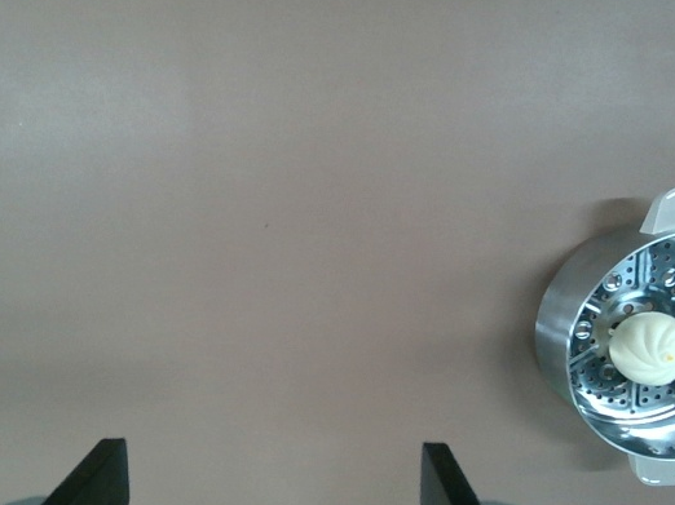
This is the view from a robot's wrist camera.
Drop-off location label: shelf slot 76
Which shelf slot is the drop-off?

The drop-off is shelf slot 76.

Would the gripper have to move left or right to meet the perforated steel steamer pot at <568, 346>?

right

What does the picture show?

A robot's wrist or gripper camera looks down at a plain beige-grey surface with a metal steamer holding a white bun-like item at the right edge.

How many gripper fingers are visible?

Two gripper fingers are visible.

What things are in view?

A perforated metal steamer with pale handles, a white swirled bun-like item, two dark gripper fingers and a plain surface.

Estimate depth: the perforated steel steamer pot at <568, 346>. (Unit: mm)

484 millimeters

